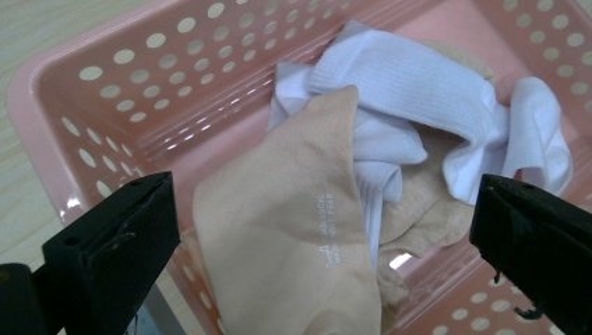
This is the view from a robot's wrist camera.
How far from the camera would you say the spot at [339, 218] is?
0.148 m or so.
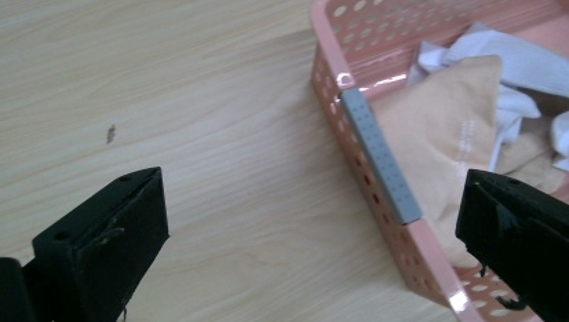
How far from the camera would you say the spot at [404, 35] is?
0.255 m or so.
